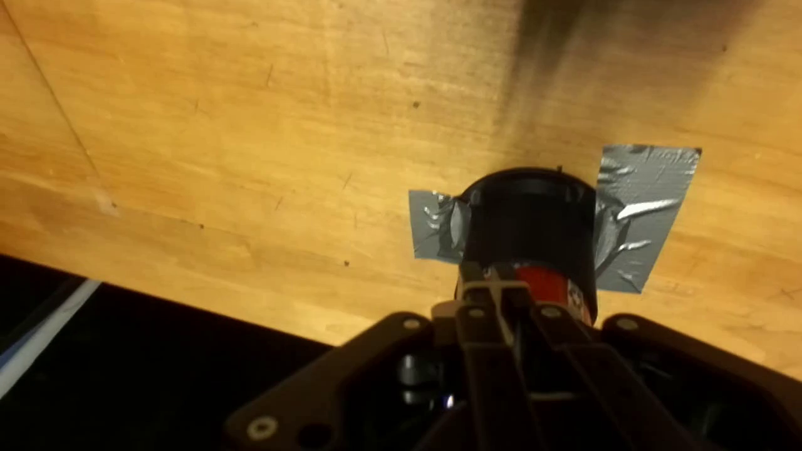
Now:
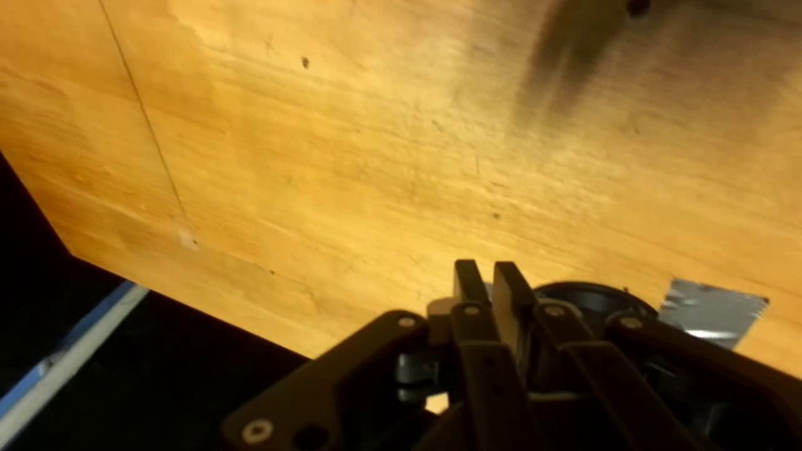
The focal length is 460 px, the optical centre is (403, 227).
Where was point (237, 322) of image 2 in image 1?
[180, 298]
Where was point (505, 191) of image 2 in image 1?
[420, 71]
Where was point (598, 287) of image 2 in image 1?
[532, 171]
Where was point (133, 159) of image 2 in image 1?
[27, 112]
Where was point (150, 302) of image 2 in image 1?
[92, 302]
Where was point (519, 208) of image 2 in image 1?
[438, 90]
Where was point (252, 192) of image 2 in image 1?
[161, 128]
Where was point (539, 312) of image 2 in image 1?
on the gripper
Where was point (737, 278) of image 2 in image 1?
[665, 131]
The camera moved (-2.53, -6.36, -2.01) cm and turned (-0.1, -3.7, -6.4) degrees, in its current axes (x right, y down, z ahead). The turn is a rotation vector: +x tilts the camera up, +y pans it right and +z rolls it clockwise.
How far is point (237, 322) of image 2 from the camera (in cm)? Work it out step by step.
Match in image 1: (180, 298)
Lens distortion: small
With the camera's turn undone = (180, 298) rotated by (0.1, 3.7, 6.4) degrees = (209, 272)
Shift in y = 272 - 322 = -50 px
Pixels from centre = 272 - 227 = 45 px
Depth = (focal length × move down - pixels from centre × move ahead) / shift = (460 × (-6.36) - 45 × (-2.01)) / (-50) = (-2925.6 - (-90.45)) / (-50) = -2835.15 / (-50) = 56.7 cm
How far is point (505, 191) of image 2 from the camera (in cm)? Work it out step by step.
Match in image 1: (420, 71)
Lens distortion: small
With the camera's turn undone = (420, 71) rotated by (0.1, 3.7, 6.4) degrees = (467, 74)
Shift in y = 74 - 191 = -117 px
Pixels from centre = 74 - 227 = -153 px
Depth = (focal length × move down - pixels from centre × move ahead) / shift = (460 × (-6.36) - (-153) × (-2.01)) / (-117) = (-2925.6 - 307.53) / (-117) = -3233.13 / (-117) = 27.6 cm
